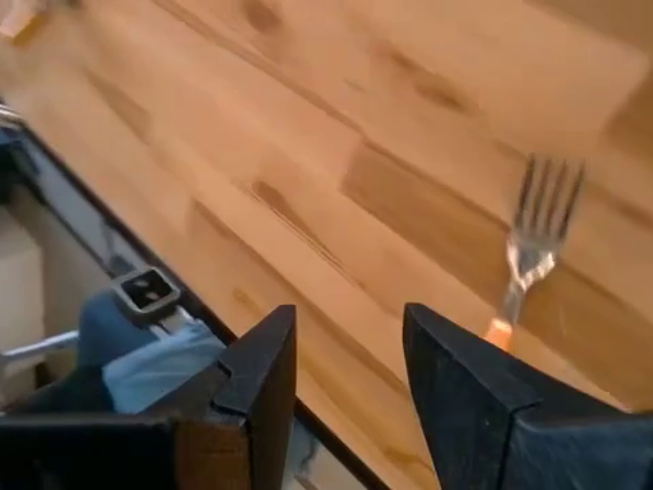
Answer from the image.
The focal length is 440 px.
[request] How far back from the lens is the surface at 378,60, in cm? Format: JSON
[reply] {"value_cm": 24.0}
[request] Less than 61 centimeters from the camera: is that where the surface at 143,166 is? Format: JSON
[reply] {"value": true}
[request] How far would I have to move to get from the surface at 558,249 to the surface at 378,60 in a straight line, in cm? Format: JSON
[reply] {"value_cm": 13.5}
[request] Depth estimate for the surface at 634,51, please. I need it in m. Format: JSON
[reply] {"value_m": 0.179}
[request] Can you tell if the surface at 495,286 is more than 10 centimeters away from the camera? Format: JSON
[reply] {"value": true}
